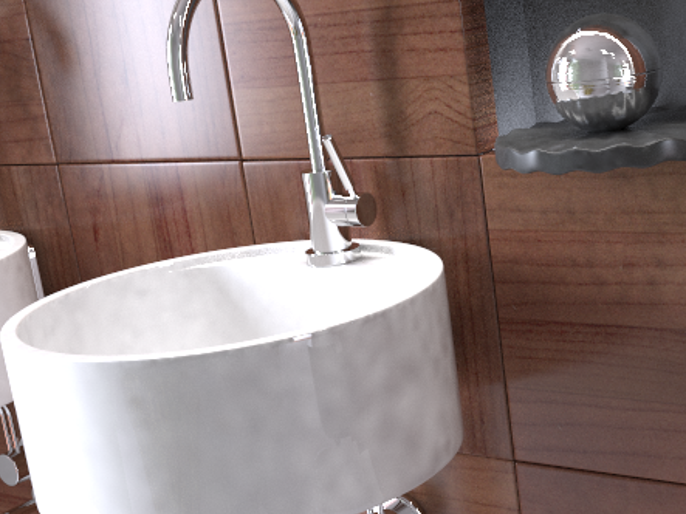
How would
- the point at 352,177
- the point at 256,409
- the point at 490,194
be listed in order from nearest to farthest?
the point at 256,409
the point at 490,194
the point at 352,177

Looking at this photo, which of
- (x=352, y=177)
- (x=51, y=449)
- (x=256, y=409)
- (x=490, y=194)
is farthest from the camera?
(x=352, y=177)

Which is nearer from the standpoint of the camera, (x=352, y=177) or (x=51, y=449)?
(x=51, y=449)

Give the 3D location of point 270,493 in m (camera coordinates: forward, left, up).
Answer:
(1.12, 0.06, -0.19)

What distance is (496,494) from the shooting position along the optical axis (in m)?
1.42

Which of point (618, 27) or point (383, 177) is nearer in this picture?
point (618, 27)

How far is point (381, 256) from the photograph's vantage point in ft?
4.60

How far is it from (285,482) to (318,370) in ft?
0.32

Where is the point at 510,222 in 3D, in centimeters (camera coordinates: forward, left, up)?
(133, -16, 3)

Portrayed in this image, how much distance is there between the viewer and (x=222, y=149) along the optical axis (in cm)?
155

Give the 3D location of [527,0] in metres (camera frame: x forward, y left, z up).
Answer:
(1.39, -0.19, 0.26)

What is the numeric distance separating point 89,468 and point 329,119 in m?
0.47

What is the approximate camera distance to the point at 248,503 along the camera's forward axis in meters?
1.12

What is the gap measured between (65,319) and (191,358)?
33cm

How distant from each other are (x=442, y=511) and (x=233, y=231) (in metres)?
0.39

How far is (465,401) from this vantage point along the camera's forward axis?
4.65 feet

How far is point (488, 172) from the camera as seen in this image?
133 cm

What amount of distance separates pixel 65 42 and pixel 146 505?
28.4 inches

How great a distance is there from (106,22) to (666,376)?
77 centimetres

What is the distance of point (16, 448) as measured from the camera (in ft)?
6.16

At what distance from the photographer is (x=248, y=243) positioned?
156 cm

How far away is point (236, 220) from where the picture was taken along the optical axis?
5.12ft

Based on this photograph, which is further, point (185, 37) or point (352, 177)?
point (352, 177)
